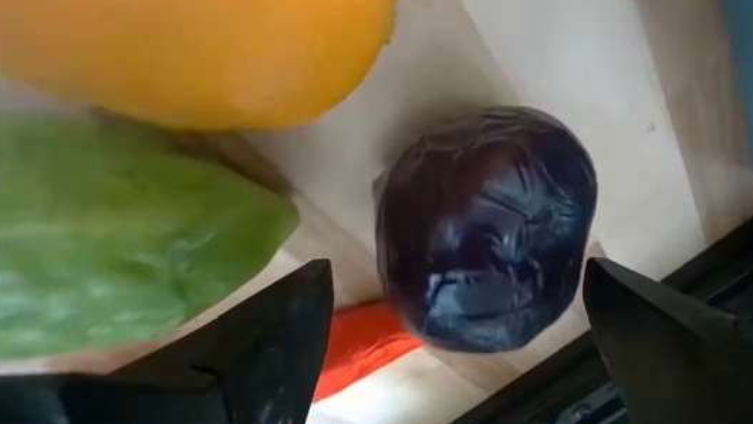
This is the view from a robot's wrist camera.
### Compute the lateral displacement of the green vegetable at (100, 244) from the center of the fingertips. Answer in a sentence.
The arm's lateral step to align the jaws with the green vegetable at (100, 244) is 7.2 cm to the left.

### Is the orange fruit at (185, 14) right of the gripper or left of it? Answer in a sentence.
Relative to my fingers, the orange fruit at (185, 14) is on my left.

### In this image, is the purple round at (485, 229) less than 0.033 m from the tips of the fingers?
yes

